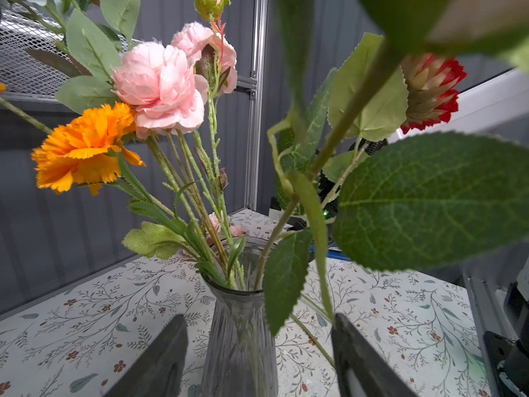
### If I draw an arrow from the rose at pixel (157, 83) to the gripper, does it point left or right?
right

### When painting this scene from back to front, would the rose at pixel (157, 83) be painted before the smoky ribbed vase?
no

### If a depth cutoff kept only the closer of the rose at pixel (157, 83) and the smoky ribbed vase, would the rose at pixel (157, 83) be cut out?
no

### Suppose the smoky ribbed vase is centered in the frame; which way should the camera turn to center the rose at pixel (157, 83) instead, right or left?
left

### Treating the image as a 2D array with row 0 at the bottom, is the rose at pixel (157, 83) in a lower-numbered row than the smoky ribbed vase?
no

